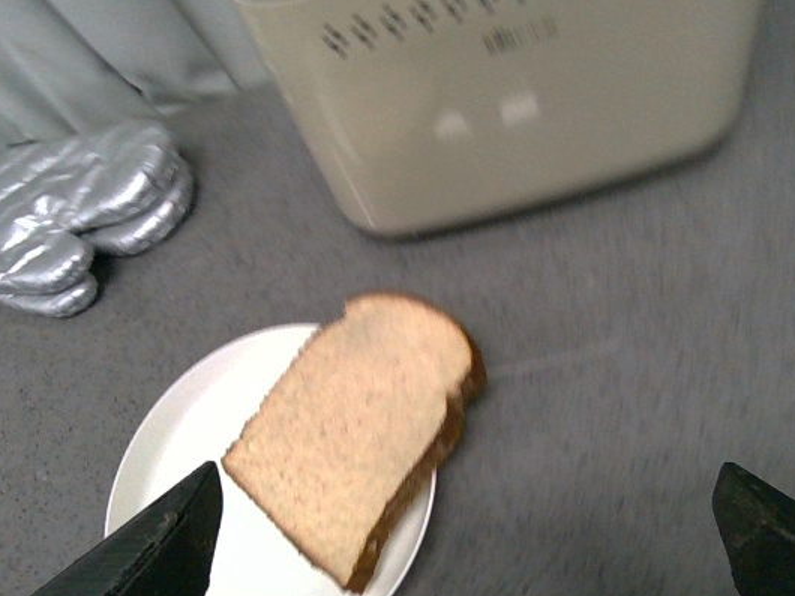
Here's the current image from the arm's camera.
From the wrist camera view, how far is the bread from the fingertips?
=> about 20.1 cm
